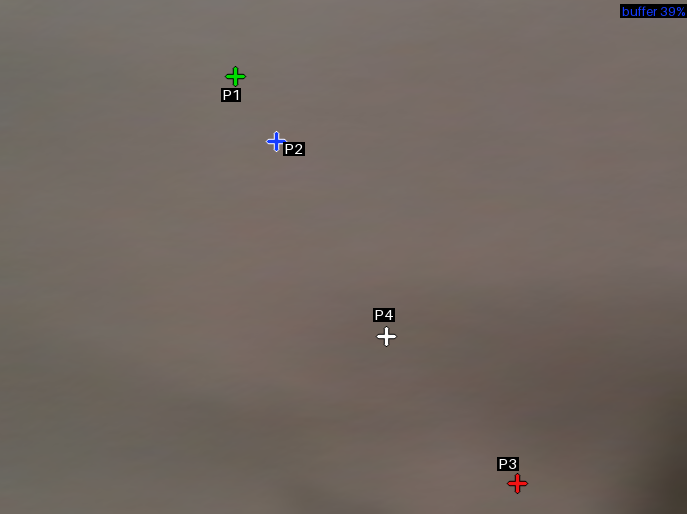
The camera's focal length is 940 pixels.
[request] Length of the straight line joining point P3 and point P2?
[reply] approximately 4 inches
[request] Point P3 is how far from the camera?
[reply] approximately 8 inches
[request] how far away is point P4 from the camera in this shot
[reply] approximately 8 inches
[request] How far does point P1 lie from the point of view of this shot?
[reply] approximately 8 inches
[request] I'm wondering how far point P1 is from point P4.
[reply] approximately 3 inches
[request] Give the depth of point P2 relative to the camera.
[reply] approximately 8 inches
